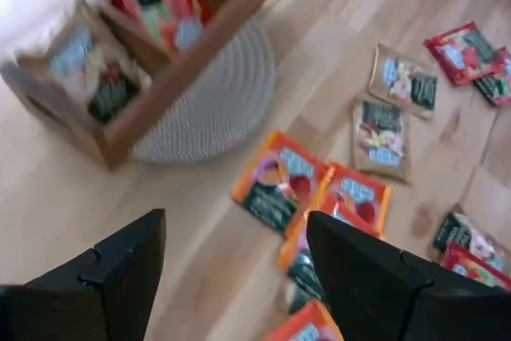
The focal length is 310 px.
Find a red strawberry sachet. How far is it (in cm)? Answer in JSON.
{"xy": [464, 52], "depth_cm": 34.9}
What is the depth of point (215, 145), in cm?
25.3
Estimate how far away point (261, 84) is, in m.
0.280
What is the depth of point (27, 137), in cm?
22.9
